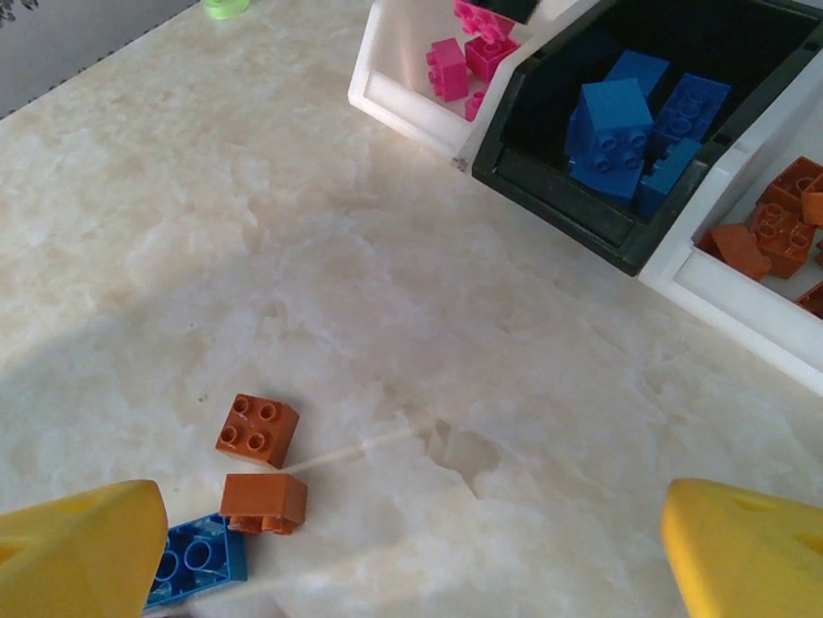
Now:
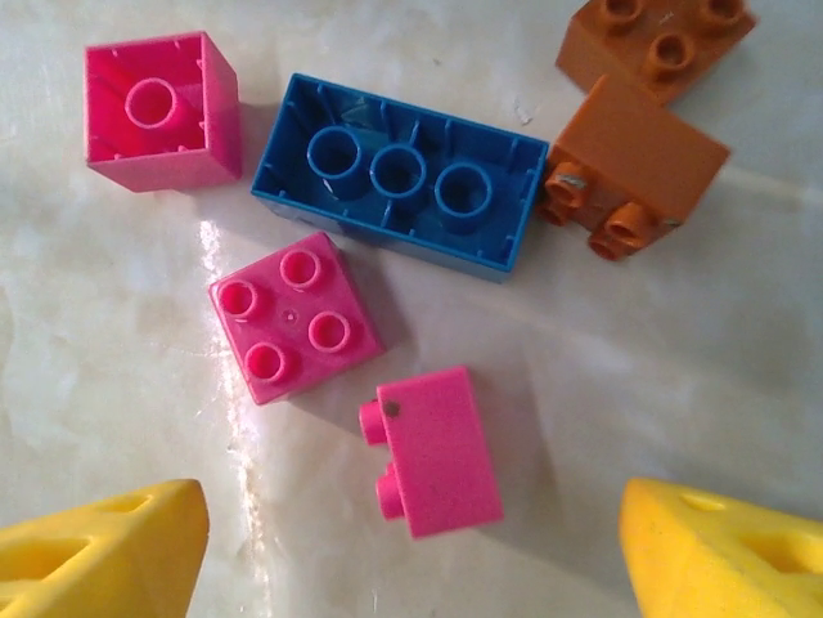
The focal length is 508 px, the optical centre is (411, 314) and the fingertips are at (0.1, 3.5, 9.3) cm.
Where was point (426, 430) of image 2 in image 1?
out of view
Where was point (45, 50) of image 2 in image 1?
out of view
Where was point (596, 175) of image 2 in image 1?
[243, 516]
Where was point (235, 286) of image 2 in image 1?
out of view
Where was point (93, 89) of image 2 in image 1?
out of view
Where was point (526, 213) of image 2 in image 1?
[227, 547]
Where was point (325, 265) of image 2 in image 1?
out of view
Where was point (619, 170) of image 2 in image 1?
[249, 509]
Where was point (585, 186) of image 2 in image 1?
[243, 522]
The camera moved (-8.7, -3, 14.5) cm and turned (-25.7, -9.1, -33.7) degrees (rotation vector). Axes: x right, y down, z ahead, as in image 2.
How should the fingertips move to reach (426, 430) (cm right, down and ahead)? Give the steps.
Match in image 1: out of view, so can't triangulate
Depth ≈ 10.2 cm
Right of the camera = (x - centre x) * depth / focal length = (426 - 411) * 10.2 / 508 = 0.3 cm
Down from the camera = (y - centre y) * depth / focal length = (430 - 314) * 10.2 / 508 = 2.3 cm
Offset = (right, down, depth) - fingertips = (0.3, 2.3, 10.2) - (0.1, 3.5, 9.3) = (0.2, -1.2, 0.9) cm
Is that point where the fingertips would close? maybe
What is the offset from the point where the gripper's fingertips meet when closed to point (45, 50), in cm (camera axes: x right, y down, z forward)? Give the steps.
Match in image 1: out of view, so can't triangulate
Depth ≈ 15.1 cm
Right of the camera = (x - centre x) * depth / focal length = (45 - 411) * 15.1 / 508 = -10.9 cm
Down from the camera = (y - centre y) * depth / focal length = (50 - 314) * 15.1 / 508 = -7.8 cm
Offset = (right, down, depth) - fingertips = (-10.9, -7.8, 15.1) - (0.1, 3.5, 9.3) = (-11.0, -11.3, 5.8) cm
Is that point where the fingertips would close? no
